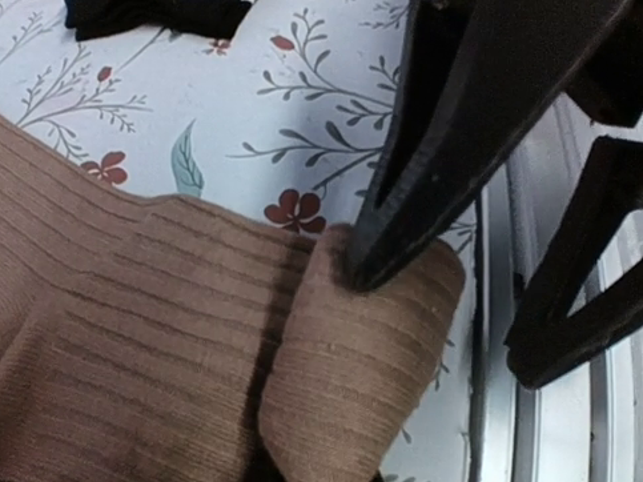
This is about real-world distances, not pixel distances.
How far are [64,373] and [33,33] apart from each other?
0.154 meters

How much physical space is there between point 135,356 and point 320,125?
0.095m

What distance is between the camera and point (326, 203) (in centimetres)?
13.7

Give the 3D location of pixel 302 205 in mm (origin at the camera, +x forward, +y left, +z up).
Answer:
(135, 6, 10)

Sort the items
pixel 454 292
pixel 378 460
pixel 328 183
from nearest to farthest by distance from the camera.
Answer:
1. pixel 378 460
2. pixel 454 292
3. pixel 328 183

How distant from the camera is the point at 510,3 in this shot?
0.173 ft

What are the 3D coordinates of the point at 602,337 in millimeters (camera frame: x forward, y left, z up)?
(83, -60, -21)

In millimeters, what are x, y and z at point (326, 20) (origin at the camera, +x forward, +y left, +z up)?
(178, -2, 94)

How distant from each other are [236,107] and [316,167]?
0.119 feet

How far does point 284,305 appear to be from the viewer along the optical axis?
109 mm

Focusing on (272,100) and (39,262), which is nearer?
(39,262)

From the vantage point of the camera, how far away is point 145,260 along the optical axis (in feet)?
0.354

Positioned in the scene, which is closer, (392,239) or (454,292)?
(392,239)

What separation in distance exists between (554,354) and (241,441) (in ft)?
0.237

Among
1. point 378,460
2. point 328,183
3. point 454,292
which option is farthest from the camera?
point 328,183

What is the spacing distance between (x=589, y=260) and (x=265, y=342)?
0.084 meters

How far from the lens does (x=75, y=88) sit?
0.145m

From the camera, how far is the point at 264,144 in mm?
143

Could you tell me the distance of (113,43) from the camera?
0.158 metres

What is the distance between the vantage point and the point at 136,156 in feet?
0.444

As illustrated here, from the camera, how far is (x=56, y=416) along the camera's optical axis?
0.274 feet

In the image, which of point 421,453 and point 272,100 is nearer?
point 421,453
